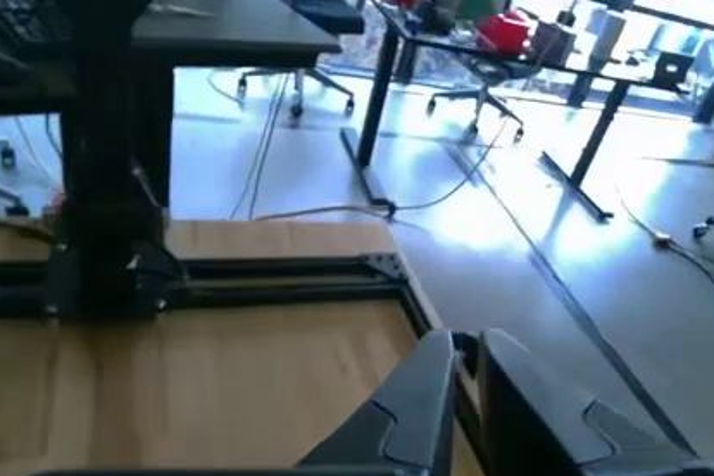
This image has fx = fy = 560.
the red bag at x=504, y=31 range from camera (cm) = 234.1
